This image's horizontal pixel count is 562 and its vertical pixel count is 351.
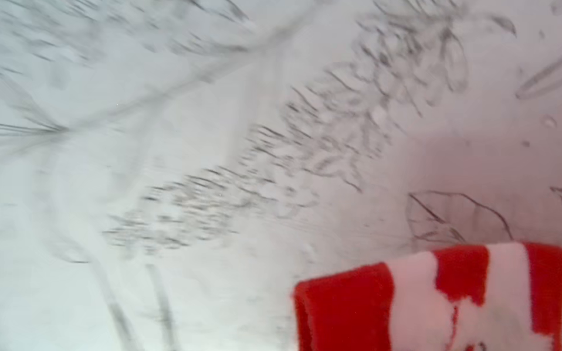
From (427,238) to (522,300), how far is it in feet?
0.126

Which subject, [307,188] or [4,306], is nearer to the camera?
[307,188]

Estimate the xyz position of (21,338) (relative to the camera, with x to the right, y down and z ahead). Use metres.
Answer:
(-0.112, 0.067, 0.179)

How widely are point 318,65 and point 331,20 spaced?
16mm

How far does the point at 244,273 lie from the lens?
0.157m

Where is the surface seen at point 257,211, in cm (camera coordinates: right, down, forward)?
(-0.8, 1.4, 15.7)

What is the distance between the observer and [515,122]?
136 mm

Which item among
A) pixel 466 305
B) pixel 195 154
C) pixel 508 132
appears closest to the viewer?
pixel 466 305

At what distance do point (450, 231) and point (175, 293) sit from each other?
111mm

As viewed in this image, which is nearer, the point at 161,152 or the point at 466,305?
the point at 466,305

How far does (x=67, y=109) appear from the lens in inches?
6.90

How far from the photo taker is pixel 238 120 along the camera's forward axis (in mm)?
159

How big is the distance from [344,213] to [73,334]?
125mm

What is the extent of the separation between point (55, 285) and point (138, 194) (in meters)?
0.053

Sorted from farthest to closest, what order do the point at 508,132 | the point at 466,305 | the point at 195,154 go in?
the point at 195,154 → the point at 508,132 → the point at 466,305

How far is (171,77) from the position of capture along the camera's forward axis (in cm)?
16.6

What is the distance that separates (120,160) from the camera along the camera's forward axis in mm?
170

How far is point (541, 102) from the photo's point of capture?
0.441 feet

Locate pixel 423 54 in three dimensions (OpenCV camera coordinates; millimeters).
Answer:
(52, -40, 144)

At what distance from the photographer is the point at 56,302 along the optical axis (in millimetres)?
175

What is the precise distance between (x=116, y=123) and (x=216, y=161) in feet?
0.145

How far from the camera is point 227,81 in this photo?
0.160 meters
